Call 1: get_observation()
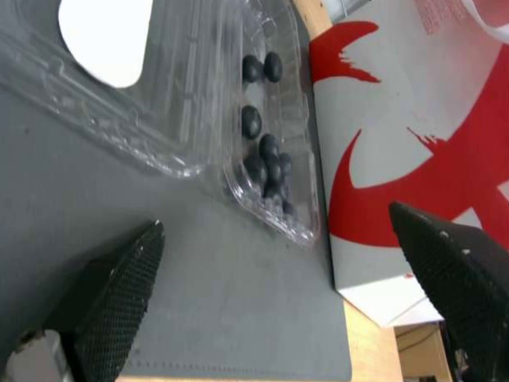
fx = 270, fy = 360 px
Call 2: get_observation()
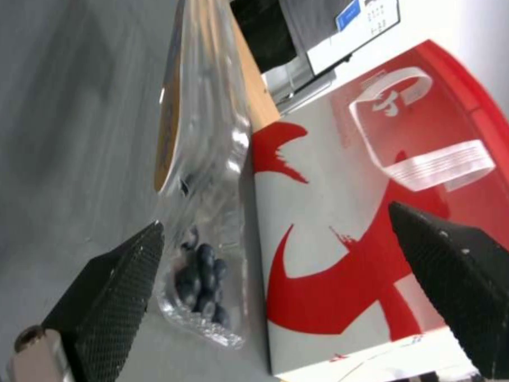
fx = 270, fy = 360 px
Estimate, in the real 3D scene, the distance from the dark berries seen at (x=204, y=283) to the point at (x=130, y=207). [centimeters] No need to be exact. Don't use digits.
Seven centimetres.
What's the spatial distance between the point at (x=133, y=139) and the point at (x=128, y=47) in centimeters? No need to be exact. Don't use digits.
Six centimetres.
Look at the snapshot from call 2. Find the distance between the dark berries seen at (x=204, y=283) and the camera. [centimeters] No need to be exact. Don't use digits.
Twenty centimetres.
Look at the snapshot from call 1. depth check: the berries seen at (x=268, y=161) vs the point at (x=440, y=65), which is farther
The point at (x=440, y=65).
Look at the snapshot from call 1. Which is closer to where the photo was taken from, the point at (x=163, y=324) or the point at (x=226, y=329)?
The point at (x=163, y=324).
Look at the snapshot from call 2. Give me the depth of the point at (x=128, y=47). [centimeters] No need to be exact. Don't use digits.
Twenty centimetres.
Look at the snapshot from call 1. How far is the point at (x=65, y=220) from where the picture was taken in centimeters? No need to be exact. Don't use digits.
Ten centimetres.
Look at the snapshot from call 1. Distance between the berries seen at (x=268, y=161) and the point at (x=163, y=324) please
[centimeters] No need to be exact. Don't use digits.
Eleven centimetres.
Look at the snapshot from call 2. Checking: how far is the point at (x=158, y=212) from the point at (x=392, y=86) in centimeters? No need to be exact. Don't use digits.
Twenty-eight centimetres.
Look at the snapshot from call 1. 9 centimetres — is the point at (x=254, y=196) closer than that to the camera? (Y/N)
N.
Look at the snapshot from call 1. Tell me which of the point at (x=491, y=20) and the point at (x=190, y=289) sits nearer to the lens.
The point at (x=190, y=289).
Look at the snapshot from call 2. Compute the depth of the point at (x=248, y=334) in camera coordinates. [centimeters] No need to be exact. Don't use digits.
Twenty-six centimetres.
